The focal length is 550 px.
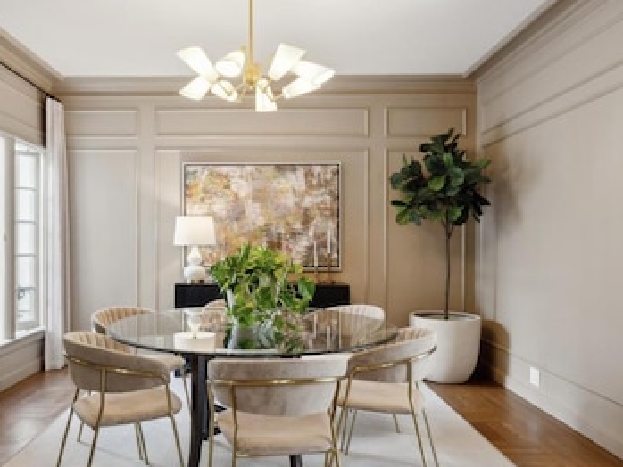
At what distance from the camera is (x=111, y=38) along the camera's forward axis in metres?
4.51

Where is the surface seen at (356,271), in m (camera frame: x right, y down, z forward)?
(0.43, 0.41, 5.88)

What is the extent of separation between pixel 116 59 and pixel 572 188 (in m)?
3.92

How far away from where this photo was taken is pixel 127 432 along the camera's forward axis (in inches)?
139

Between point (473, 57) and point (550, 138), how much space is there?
1268 millimetres

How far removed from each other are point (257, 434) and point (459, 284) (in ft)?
13.5

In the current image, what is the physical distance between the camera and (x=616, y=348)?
3676 millimetres

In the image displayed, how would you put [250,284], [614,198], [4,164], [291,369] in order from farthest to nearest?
[4,164], [614,198], [250,284], [291,369]

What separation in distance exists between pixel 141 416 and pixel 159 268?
3334 mm

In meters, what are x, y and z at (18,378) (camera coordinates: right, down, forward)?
(-2.69, 1.33, 4.70)

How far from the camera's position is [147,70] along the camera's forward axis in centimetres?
538

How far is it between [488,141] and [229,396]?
176 inches

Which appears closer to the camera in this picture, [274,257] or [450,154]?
[274,257]

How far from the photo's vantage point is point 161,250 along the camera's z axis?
224 inches

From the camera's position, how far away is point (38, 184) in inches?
210

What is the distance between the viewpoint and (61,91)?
5.66 metres

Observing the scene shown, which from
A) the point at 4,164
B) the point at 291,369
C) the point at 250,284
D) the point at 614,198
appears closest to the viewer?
the point at 291,369

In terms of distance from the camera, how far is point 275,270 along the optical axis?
283 centimetres

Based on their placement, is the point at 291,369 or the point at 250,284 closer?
the point at 291,369

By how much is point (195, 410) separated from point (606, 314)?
2680mm

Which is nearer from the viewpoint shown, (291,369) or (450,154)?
(291,369)

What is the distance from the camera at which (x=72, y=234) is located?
5.58 meters

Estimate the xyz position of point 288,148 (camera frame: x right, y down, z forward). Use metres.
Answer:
(-0.27, -0.87, 5.87)
